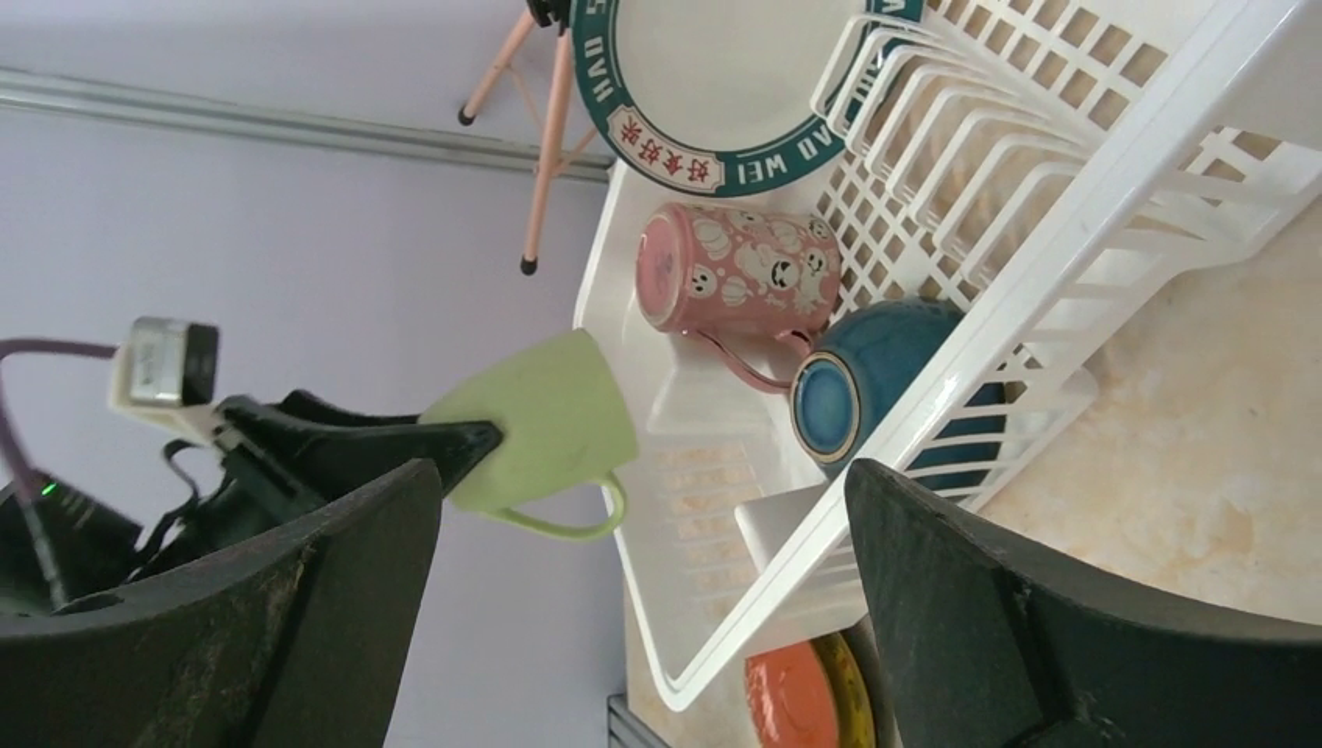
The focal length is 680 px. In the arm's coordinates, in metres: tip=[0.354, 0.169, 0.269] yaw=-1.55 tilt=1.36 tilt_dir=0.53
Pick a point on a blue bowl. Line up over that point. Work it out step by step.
Blue bowl: at (878, 346)
Spot straight below the gripper: (1266, 475)
Offset right in the image ≈ -0.128 m
Offset up in the image ≈ 0.067 m
Image right, in the arm's axes = (cos(yaw), sin(yaw)) = (cos(-1.55), sin(-1.55)) = (0.021, -1.000)
Image up, in the arm's axes = (-sin(yaw), cos(yaw)) = (1.000, 0.021)
Move = offset right × image right + offset up × image up = -0.128 × (0.021, -1.000) + 0.067 × (1.000, 0.021) = (0.064, 0.129) m
New position = tip + move = (0.354, 0.169) + (0.064, 0.129) = (0.418, 0.298) m
Length of the move = √(0.064² + 0.129²) = 0.144 m
Lined up to begin with (within 0.02 m)? 0.144 ≥ 0.02, so no
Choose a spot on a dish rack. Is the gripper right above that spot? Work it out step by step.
Dish rack: at (1113, 148)
Spot straight below the gripper: (1266, 475)
Offset right in the image ≈ 0.046 m (measured parallel to the ground, though from here the point appears left of the landing spot)
Offset up in the image ≈ 0.077 m
Image right, in the arm's axes = (cos(yaw), sin(yaw)) = (cos(-1.55), sin(-1.55)) = (0.021, -1.000)
Image up, in the arm's axes = (-sin(yaw), cos(yaw)) = (1.000, 0.021)
Move = offset right × image right + offset up × image up = 0.046 × (0.021, -1.000) + 0.077 × (1.000, 0.021) = (0.078, -0.044) m
New position = tip + move = (0.354, 0.169) + (0.078, -0.044) = (0.432, 0.125) m
Length of the move = √(0.078² + (-0.044)²) = 0.090 m
Lined up (within 0.02 m)? 0.090 ≥ 0.02, so no
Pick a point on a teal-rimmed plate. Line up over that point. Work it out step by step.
Teal-rimmed plate: at (700, 69)
Spot straight below the gripper: (1266, 475)
Offset right in the image ≈ -0.170 m
Offset up in the image ≈ 0.228 m
Image right, in the arm's axes = (cos(yaw), sin(yaw)) = (cos(-1.55), sin(-1.55)) = (0.021, -1.000)
Image up, in the arm's axes = (-sin(yaw), cos(yaw)) = (1.000, 0.021)
Move = offset right × image right + offset up × image up = -0.170 × (0.021, -1.000) + 0.228 × (1.000, 0.021) = (0.224, 0.175) m
New position = tip + move = (0.354, 0.169) + (0.224, 0.175) = (0.578, 0.344) m
Length of the move = √(0.224² + 0.175²) = 0.284 m
Lined up to begin with (within 0.02 m)? 0.284 ≥ 0.02, so no
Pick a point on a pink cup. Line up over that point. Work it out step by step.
Pink cup: at (736, 273)
Spot straight below the gripper: (1266, 475)
Offset right in the image ≈ -0.213 m
Offset up in the image ≈ 0.126 m
Image right, in the arm's axes = (cos(yaw), sin(yaw)) = (cos(-1.55), sin(-1.55)) = (0.021, -1.000)
Image up, in the arm's axes = (-sin(yaw), cos(yaw)) = (1.000, 0.021)
Move = offset right × image right + offset up × image up = -0.213 × (0.021, -1.000) + 0.126 × (1.000, 0.021) = (0.122, 0.216) m
New position = tip + move = (0.354, 0.169) + (0.122, 0.216) = (0.476, 0.385) m
Length of the move = √(0.122² + 0.216²) = 0.248 m
Lined up to begin with (within 0.02 m)? 0.248 ≥ 0.02, so no
